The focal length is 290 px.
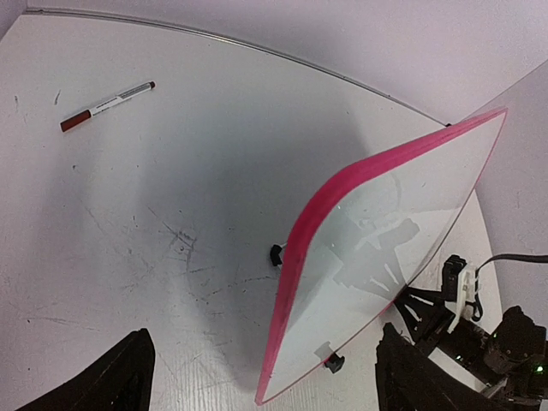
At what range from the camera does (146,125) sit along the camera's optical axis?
0.346 meters

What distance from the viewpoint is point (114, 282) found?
0.863 ft

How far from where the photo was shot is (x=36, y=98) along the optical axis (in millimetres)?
288

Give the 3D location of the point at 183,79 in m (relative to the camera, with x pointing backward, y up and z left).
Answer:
(-0.398, 0.181, 0.124)

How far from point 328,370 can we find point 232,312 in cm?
14.7

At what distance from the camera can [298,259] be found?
100 mm

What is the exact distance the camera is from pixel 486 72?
560 millimetres

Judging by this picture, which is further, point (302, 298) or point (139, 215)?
point (139, 215)

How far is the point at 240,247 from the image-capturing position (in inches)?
13.28

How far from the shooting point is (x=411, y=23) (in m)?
0.467

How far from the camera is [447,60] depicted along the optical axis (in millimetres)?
548

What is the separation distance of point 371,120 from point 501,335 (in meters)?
0.460

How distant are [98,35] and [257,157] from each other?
33.3 cm

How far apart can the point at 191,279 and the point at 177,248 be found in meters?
0.037

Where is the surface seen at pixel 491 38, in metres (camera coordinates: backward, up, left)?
(-0.460, 0.373, -0.517)

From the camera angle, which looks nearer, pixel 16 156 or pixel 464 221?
pixel 16 156

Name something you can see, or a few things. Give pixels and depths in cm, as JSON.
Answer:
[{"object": "marker", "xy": [108, 106], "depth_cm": 32.7}]

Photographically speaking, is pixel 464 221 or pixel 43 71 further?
pixel 464 221
